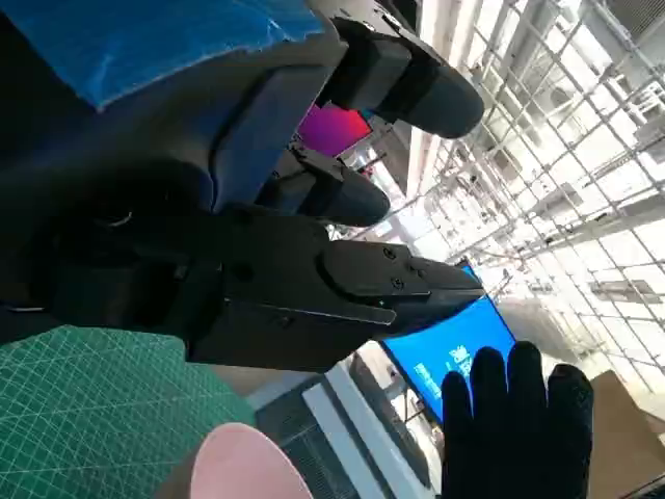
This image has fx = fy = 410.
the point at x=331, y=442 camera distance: 40.6 inches.
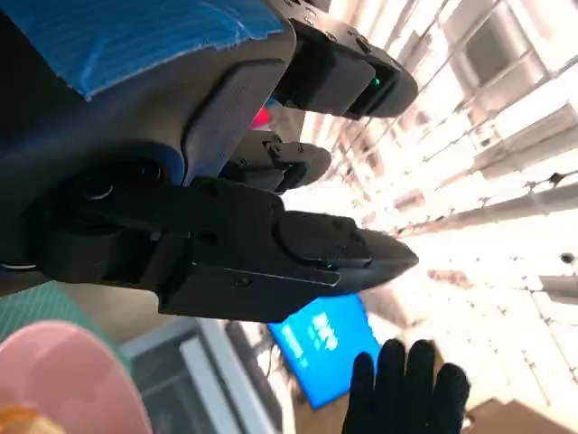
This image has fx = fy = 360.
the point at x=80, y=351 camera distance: 11.8 inches.
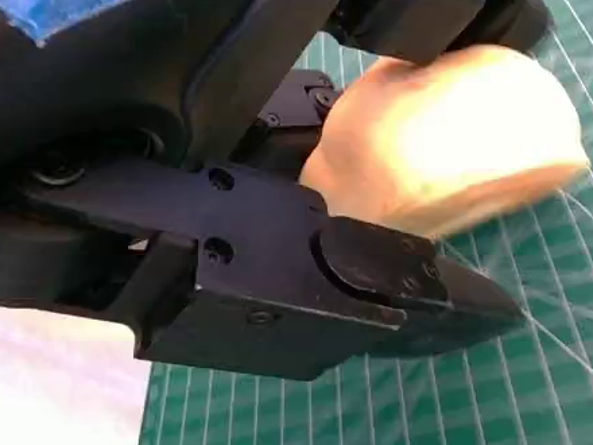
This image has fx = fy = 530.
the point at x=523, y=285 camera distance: 5.2 inches.
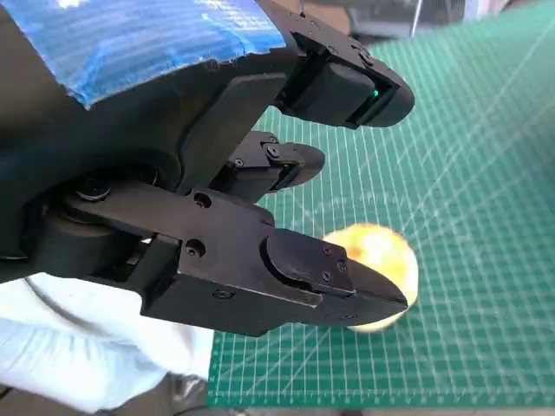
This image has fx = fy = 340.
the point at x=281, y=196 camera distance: 13.8 inches.
